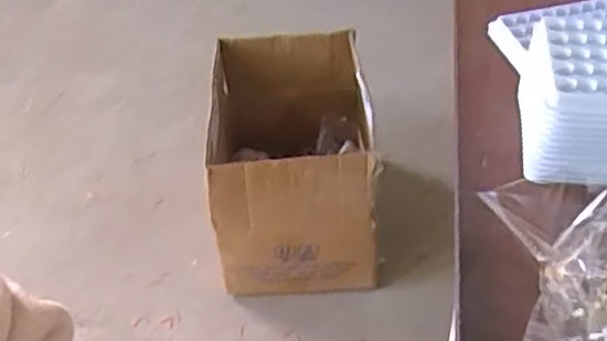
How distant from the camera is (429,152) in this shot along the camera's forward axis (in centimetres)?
158.1

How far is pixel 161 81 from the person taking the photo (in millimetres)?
1889

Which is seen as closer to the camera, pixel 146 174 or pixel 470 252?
pixel 470 252

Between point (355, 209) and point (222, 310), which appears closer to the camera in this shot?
point (355, 209)

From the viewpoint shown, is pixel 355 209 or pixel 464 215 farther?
pixel 355 209

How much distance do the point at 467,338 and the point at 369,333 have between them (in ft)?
2.801

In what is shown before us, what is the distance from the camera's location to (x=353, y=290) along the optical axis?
1.287m

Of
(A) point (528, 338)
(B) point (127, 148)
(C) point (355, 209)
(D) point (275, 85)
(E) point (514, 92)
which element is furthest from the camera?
(B) point (127, 148)

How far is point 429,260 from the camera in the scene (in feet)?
4.483

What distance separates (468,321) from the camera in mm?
412

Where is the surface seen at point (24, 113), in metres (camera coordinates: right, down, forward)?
(-0.690, -0.142, 1.785)

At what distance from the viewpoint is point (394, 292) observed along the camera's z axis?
4.164 ft

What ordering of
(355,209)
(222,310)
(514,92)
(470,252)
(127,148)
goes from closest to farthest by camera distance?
(470,252)
(514,92)
(355,209)
(222,310)
(127,148)

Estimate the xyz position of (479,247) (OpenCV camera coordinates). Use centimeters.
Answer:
(10.8, 4.8, 44.9)

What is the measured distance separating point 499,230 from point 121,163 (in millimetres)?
1278

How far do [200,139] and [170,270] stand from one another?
360mm

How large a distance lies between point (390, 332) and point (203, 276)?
36.9 cm

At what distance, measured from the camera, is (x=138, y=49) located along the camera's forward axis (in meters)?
2.043

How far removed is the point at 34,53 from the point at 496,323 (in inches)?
70.80

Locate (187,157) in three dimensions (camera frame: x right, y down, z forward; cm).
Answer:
(-25.9, -2.9, 160.8)

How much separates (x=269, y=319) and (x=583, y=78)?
0.913 meters

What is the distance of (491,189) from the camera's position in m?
0.470

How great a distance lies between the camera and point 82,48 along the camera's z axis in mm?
1997
